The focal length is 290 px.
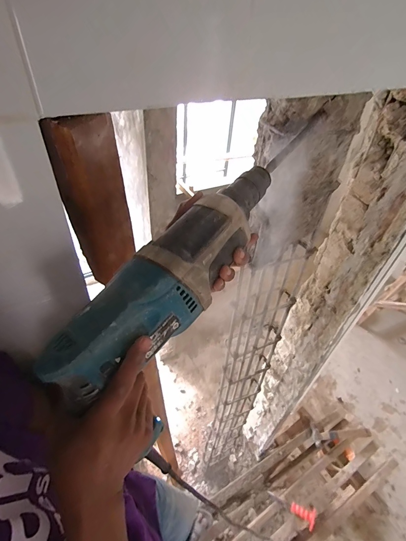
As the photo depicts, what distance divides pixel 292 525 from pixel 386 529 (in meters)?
1.213

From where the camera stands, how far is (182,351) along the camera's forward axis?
2.500 m

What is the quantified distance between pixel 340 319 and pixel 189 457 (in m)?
1.683

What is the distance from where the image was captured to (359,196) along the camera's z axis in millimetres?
788

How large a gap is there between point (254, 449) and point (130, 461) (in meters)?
2.133

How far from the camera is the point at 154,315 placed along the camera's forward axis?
26.8 centimetres

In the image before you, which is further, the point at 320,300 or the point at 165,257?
the point at 320,300

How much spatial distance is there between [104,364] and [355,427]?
5.425 feet

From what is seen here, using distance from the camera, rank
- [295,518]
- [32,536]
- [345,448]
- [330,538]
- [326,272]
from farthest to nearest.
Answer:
[330,538]
[345,448]
[295,518]
[326,272]
[32,536]

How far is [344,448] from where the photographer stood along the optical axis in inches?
55.33

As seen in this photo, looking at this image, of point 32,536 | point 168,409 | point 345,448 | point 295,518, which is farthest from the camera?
point 168,409

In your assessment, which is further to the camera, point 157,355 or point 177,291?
point 157,355

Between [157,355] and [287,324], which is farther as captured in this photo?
[157,355]

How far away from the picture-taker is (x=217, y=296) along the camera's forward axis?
7.694 ft

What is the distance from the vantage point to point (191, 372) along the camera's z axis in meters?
2.534

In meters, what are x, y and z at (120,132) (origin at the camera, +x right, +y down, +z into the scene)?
(-0.442, -0.740, 1.531)

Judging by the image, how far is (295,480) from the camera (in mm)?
1336

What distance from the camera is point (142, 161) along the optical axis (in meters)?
1.425

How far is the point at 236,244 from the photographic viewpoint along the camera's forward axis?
33.0cm

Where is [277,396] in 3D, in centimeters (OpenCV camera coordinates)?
(38.9, 66.1, 150.2)

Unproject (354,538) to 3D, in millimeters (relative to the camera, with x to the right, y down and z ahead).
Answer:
(1000, 1770, 1887)

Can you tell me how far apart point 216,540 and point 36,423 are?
122.0 cm

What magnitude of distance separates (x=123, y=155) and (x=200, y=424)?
197.6 cm
